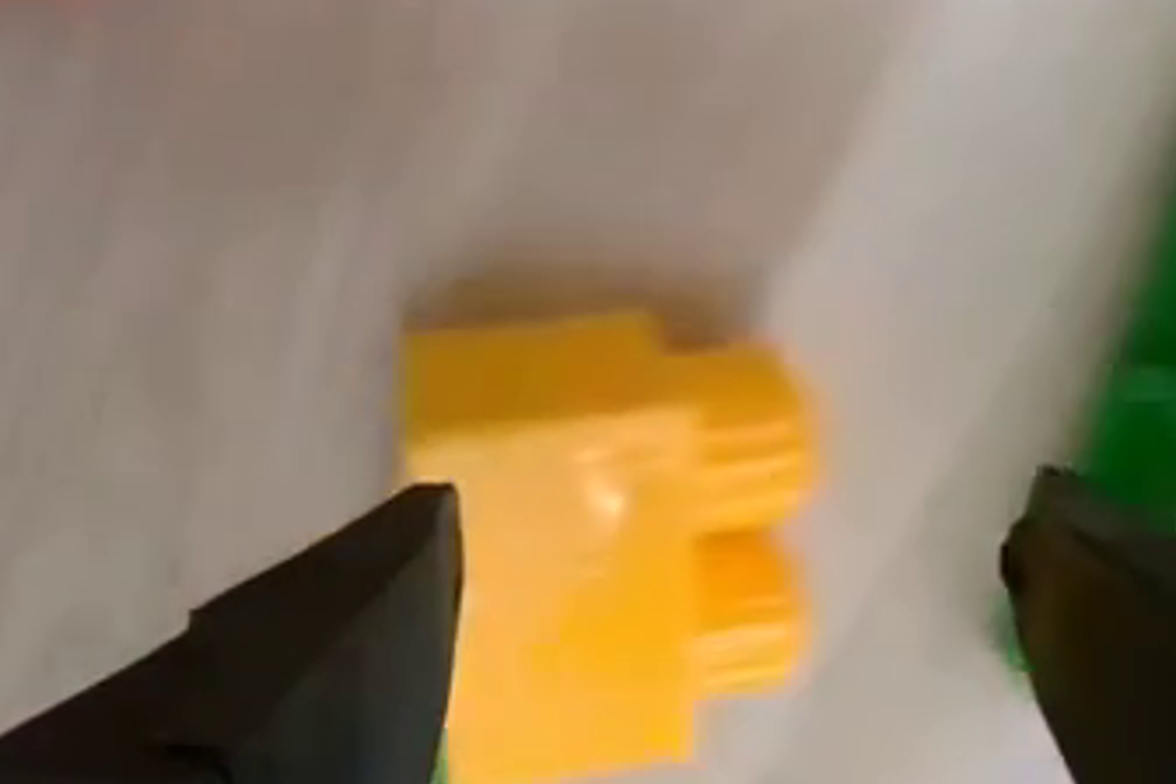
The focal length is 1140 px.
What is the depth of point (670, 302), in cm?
18.0
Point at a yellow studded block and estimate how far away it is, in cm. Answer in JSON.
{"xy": [600, 544], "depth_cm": 14.8}
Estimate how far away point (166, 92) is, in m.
0.149
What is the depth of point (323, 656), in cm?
7.5
